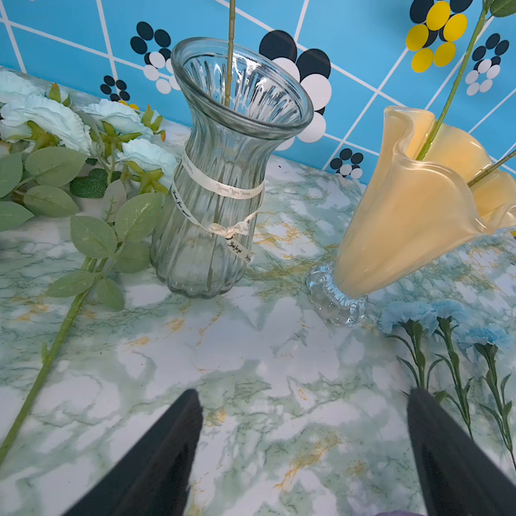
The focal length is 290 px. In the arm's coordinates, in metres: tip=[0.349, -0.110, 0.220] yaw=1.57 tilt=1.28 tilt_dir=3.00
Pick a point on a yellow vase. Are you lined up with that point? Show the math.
Yellow vase: pixel (420, 213)
Where the gripper would land, going straight down: (188, 488)
Gap right in the picture ≈ 0.115 m
Gap up in the picture ≈ 0.152 m
Picture right, in the arm's axes = (cos(yaw), sin(yaw)) = (cos(1.57), sin(1.57)) = (0.001, 1.000)
Picture up, in the arm's axes = (-sin(yaw), cos(yaw)) = (-1.000, 0.001)
Move = gap right * picture right + gap up * picture up = 0.115 * (0.001, 1.000) + 0.152 * (-1.000, 0.001) = (-0.152, 0.115) m
Goal = tip + move = (0.349, -0.110) + (-0.152, 0.115) = (0.197, 0.005) m
Distance to move = sqrt((-0.152)^2 + 0.115^2) = 0.191 m
Lined up (within 0.02 m)? 0.191 >= 0.02, so no
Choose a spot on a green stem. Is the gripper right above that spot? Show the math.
Green stem: pixel (481, 20)
Where the gripper would land, going straight down: (188, 488)
Gap right in the picture ≈ 0.154 m
Gap up in the picture ≈ 0.325 m
Picture right, in the arm's axes = (cos(yaw), sin(yaw)) = (cos(1.57), sin(1.57)) = (0.001, 1.000)
Picture up, in the arm's axes = (-sin(yaw), cos(yaw)) = (-1.000, 0.001)
Move = gap right * picture right + gap up * picture up = 0.154 * (0.001, 1.000) + 0.325 * (-1.000, 0.001) = (-0.325, 0.154) m
Goal = tip + move = (0.349, -0.110) + (-0.325, 0.154) = (0.024, 0.044) m
Distance to move = sqrt((-0.325)^2 + 0.154^2) = 0.360 m
Lined up (within 0.02 m)? 0.360 >= 0.02, so no
